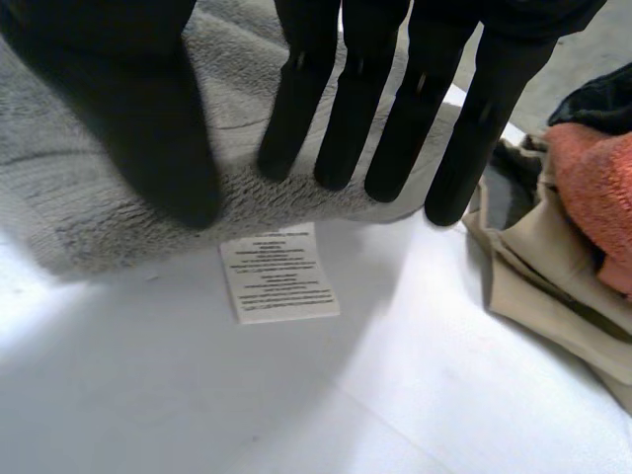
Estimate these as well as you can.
[request] How far from the camera would you say the surface at [569, 363] is? Use a full sentence.
[reply] From the lens, the surface at [569, 363] is about 20.1 centimeters away.
[request] Please tell me the depth of the surface at [529, 300] as seen from the camera. Use a full sentence.
[reply] The depth of the surface at [529, 300] is 20.5 centimeters.
[request] i need the depth for the surface at [554, 318]
Use a full sentence.
[reply] The surface at [554, 318] is at a depth of 20.0 centimeters.
[request] Is the surface at [585, 39] nearer than 20 centimeters to the camera or not? (Y/N)
[reply] N
[request] Check whether the surface at [565, 241] lies at a greater depth than the surface at [617, 130]. (Y/N)
[reply] N
[request] How far is the surface at [536, 234] from where the picture was taken? Use a full sentence.
[reply] The camera depth at the surface at [536, 234] is 19.0 centimeters.
[request] Find the real distance, not the image one, between the surface at [617, 130] and the surface at [536, 234]. Use a full sentence.
[reply] The surface at [617, 130] and the surface at [536, 234] are 9.2 centimeters apart.
[request] The surface at [529, 300] from the surface at [569, 363], distance? Use a full sentence.
[reply] In the real scene, the surface at [529, 300] and the surface at [569, 363] are separated by 3.8 centimeters, point to point.
